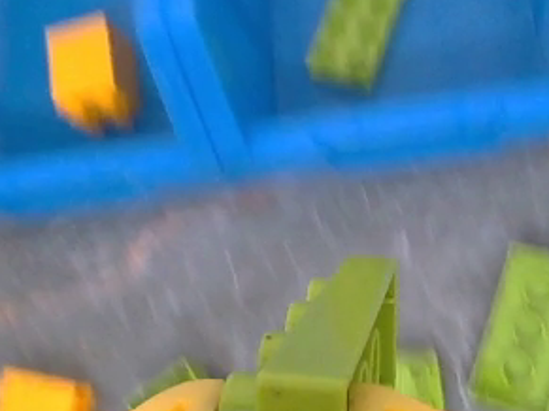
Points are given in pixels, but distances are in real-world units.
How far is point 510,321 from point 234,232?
129mm

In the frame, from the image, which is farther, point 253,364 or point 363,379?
point 253,364

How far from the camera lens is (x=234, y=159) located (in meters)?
0.30

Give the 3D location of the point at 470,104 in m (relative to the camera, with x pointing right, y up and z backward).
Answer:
(0.075, 0.039, -0.277)

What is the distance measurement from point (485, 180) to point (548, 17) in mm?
75

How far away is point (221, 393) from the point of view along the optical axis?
85 mm

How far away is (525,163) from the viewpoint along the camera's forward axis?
32.3 centimetres

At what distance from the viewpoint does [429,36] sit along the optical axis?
34.4 cm

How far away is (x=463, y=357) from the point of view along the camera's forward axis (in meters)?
0.31

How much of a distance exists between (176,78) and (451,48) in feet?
0.46

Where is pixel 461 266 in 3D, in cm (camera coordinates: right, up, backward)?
(8.1, -2.6, -32.0)

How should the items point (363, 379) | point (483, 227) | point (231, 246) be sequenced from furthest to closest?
point (231, 246) → point (483, 227) → point (363, 379)

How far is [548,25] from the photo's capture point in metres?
0.30

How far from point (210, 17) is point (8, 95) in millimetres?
172

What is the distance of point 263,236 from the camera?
346 millimetres

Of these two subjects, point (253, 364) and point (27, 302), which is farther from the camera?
point (27, 302)

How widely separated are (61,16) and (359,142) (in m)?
0.20

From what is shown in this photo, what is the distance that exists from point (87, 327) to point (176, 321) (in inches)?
1.75

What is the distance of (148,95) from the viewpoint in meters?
0.37

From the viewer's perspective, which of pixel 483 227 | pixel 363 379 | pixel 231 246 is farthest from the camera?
pixel 231 246

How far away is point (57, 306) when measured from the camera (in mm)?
364

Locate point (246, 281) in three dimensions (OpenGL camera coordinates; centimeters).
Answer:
(-1.3, -3.4, -34.3)
